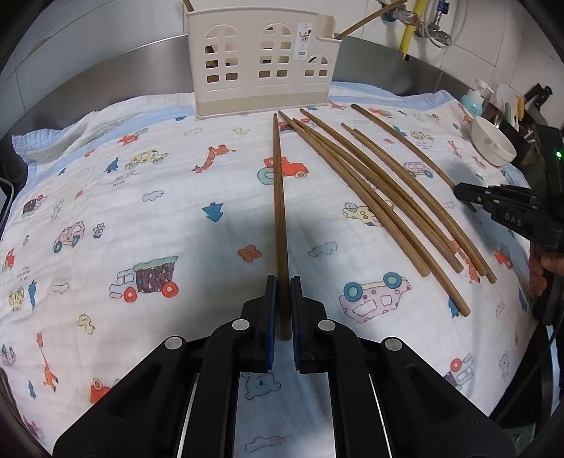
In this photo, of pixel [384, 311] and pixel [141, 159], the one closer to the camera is pixel [384, 311].
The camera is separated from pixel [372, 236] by 15.3 cm.
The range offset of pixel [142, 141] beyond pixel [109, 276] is 9.1 cm.
